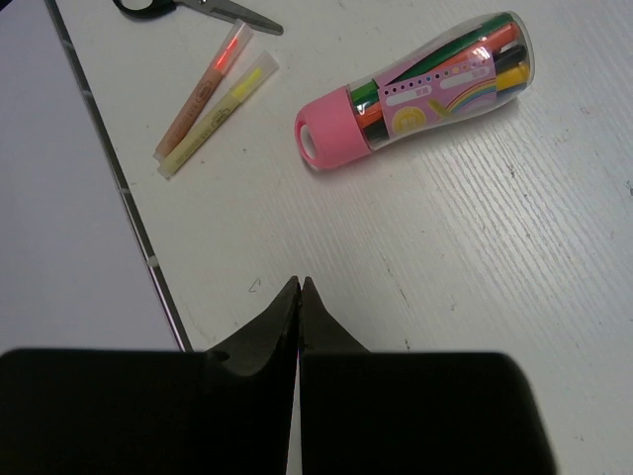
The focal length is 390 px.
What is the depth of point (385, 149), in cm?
25.0
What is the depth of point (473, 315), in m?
0.231
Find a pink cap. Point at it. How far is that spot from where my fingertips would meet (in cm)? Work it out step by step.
Where the fingertips would meet: pixel (300, 286), depth ≈ 14.9 cm
Pink cap: pixel (326, 123), depth ≈ 22.2 cm
Forward = object depth - fingertip depth = 22.2 - 14.9 = 7.3 cm
Right of the fingertips ≈ 1.2 cm
Down from the fingertips ≈ -8.5 cm
Distance = sqrt(forward^2 + right^2 + down^2) = sqrt(7.3^2 + 1.2^2 + (-8.5)^2) = 11.3 cm
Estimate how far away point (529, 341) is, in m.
0.221
